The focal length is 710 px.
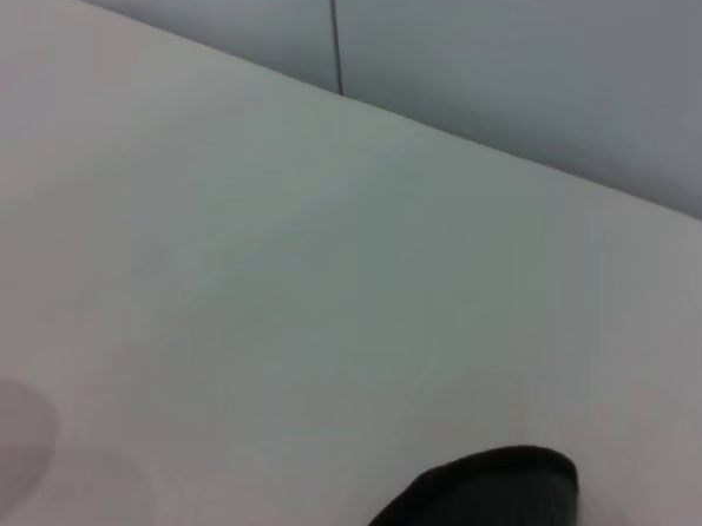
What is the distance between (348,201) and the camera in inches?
15.44

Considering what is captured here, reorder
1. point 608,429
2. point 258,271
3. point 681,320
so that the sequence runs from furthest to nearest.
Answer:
point 258,271, point 681,320, point 608,429

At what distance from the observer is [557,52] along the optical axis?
376 mm

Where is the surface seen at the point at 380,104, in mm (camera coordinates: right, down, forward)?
(20, -105, 475)

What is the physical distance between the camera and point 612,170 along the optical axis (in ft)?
1.306

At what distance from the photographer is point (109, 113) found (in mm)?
472

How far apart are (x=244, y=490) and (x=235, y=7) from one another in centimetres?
34.7

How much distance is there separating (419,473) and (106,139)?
0.296 meters

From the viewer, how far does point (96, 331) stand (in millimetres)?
337

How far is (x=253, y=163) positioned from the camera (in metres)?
0.423

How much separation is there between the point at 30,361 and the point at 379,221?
0.180 meters

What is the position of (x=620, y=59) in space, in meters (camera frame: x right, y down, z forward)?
(0.134, -0.101, 0.358)

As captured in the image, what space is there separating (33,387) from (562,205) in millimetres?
270

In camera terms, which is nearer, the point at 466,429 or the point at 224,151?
the point at 466,429

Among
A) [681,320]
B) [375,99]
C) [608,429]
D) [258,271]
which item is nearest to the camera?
[608,429]

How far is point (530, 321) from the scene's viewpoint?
0.322 m

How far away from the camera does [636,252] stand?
0.347 meters

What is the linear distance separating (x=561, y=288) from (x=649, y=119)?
10.7 cm

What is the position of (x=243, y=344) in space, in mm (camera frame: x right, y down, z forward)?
(-49, 37, 325)

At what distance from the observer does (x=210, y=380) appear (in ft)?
1.023

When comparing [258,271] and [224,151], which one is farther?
[224,151]

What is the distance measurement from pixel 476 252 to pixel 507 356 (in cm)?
6.6

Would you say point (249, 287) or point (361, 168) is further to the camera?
point (361, 168)
